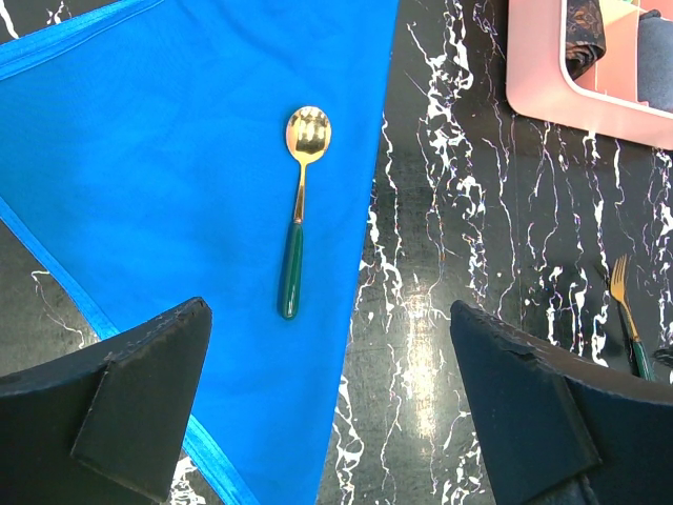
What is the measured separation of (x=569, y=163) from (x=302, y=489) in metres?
0.45

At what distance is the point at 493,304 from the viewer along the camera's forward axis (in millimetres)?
435

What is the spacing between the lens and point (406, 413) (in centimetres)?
39.6

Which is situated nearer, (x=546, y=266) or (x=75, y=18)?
(x=75, y=18)

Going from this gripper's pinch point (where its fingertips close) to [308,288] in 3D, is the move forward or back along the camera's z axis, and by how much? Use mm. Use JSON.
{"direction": "forward", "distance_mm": 214}

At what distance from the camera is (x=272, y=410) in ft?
1.15

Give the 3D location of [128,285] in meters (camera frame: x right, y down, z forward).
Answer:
(-0.161, 0.023, 0.314)

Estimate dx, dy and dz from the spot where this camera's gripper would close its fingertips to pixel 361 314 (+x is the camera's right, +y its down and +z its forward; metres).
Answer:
(0.023, 0.034, 0.233)

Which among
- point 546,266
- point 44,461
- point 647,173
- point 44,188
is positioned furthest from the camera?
point 647,173

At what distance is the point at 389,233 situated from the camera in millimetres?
395

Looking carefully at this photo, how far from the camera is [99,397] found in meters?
0.08

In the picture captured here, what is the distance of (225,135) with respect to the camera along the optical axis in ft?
1.13

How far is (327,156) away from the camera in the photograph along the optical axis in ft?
1.22

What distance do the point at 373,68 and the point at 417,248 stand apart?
17.8 centimetres

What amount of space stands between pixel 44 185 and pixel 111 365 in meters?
0.28

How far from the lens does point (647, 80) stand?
421 millimetres

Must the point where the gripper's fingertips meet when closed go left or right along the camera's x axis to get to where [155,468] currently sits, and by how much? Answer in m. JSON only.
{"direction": "left", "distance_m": 0.044}

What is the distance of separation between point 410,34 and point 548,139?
0.20m

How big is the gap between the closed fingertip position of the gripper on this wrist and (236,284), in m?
0.21

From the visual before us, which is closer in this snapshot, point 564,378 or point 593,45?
point 564,378

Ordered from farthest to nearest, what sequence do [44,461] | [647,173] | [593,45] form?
[647,173], [593,45], [44,461]

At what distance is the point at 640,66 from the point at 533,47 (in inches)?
4.93

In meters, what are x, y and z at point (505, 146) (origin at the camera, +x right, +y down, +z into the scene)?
(0.183, -0.120, 0.445)

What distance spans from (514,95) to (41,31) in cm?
42.6

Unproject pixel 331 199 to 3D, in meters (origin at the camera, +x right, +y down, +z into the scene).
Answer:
(-0.006, -0.052, 0.373)

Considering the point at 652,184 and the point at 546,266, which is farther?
the point at 652,184

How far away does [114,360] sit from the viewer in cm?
8.6
